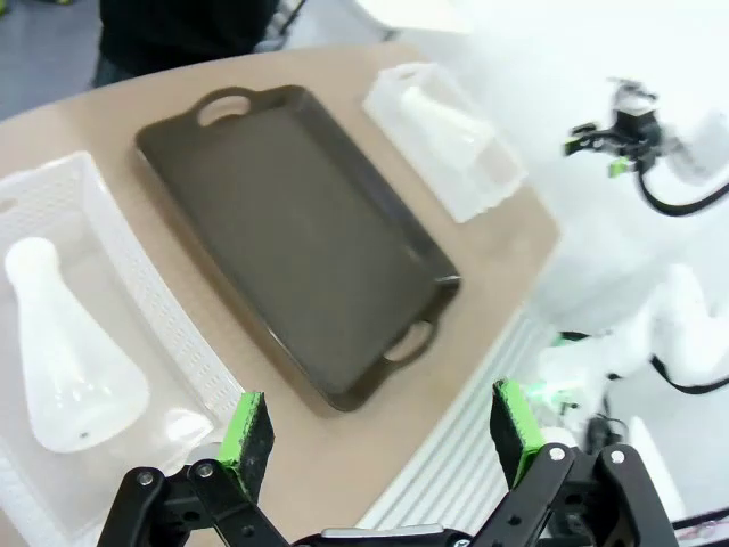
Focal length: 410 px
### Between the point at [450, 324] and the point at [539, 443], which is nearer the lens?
The point at [539, 443].

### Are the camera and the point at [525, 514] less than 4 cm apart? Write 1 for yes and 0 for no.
0

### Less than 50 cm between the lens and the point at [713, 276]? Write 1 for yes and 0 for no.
0

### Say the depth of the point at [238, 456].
10.1 cm.

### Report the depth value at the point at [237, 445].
10.5 cm.

